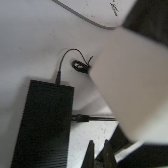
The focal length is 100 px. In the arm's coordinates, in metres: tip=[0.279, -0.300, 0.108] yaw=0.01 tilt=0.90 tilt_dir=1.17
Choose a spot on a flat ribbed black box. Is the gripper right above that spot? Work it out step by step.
Flat ribbed black box: pixel (45, 123)
Going straight down, the gripper lands at: (72, 136)
Offset right in the image ~ -0.045 m
Offset up in the image ~ 0.018 m
Image right, in the arm's axes = (cos(yaw), sin(yaw)) = (cos(0.01), sin(0.01)) = (1.000, 0.010)
Image up, in the arm's axes = (-sin(yaw), cos(yaw)) = (-0.010, 1.000)
Move = offset right * image right + offset up * image up = -0.045 * (1.000, 0.010) + 0.018 * (-0.010, 1.000) = (-0.045, 0.018) m
Target = tip + move = (0.279, -0.300) + (-0.045, 0.018) = (0.234, -0.282) m
Distance to move = sqrt((-0.045)**2 + 0.018**2) = 0.048 m
Lined up (within 0.02 m)? 0.048 >= 0.02, so no
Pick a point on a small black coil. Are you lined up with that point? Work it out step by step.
Small black coil: pixel (79, 66)
Going straight down, the gripper lands at: (72, 136)
Offset right in the image ~ 0.004 m
Offset up in the image ~ 0.127 m
Image right, in the arm's axes = (cos(yaw), sin(yaw)) = (cos(0.01), sin(0.01)) = (1.000, 0.010)
Image up, in the arm's axes = (-sin(yaw), cos(yaw)) = (-0.010, 1.000)
Move = offset right * image right + offset up * image up = 0.004 * (1.000, 0.010) + 0.127 * (-0.010, 1.000) = (0.003, 0.127) m
Target = tip + move = (0.279, -0.300) + (0.003, 0.127) = (0.282, -0.173) m
Distance to move = sqrt(0.003**2 + 0.127**2) = 0.127 m
Lined up (within 0.02 m)? 0.127 >= 0.02, so no
